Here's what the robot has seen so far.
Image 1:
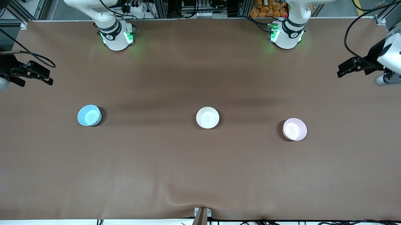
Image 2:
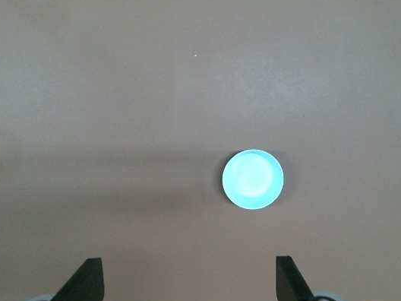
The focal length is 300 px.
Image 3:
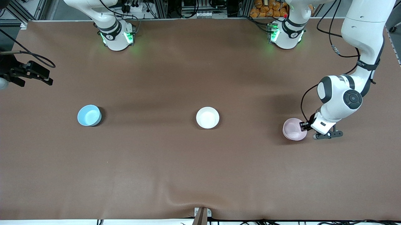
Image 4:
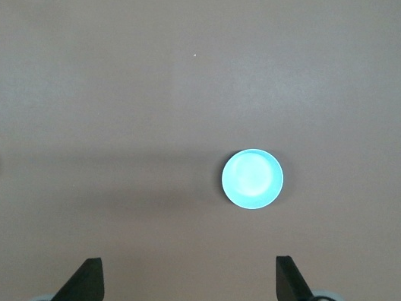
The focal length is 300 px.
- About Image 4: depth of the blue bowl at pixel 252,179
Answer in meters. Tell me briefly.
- Looking through the camera, the blue bowl at pixel 252,179 is about 0.613 m away.
